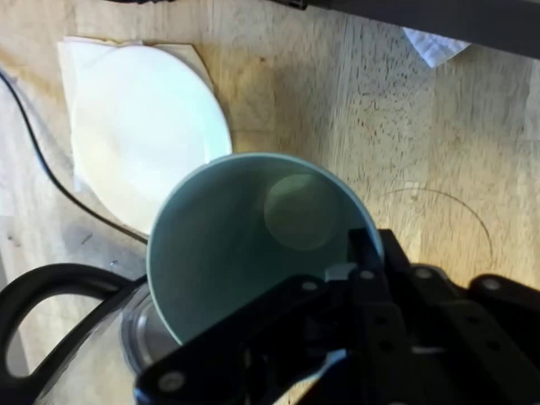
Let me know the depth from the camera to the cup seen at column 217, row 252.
In this image, the depth of the cup seen at column 217, row 252 is roughly 21.4 centimetres.
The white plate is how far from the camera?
The white plate lies at roughly 40.2 centimetres from the camera.
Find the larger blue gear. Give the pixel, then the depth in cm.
I'd need a view that shows the larger blue gear, and this one doesn't.
